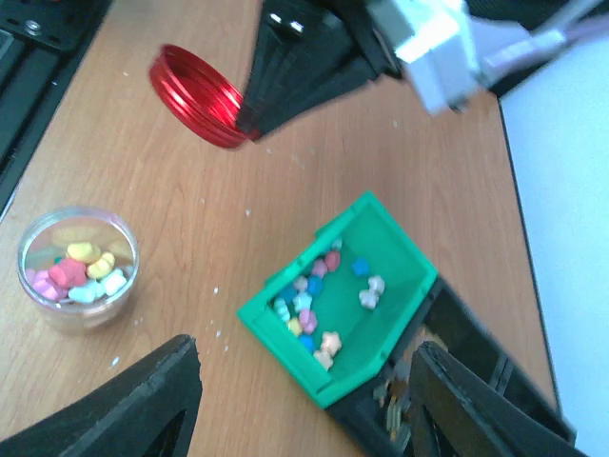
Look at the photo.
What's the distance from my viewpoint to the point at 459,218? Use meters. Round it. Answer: ~0.58 m
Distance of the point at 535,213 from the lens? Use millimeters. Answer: ~690 mm
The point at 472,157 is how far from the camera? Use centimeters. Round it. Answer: ~67 cm
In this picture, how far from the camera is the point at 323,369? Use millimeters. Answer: ~338 mm
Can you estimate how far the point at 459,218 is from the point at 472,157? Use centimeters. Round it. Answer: ~15 cm
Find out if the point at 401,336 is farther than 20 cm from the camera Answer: yep
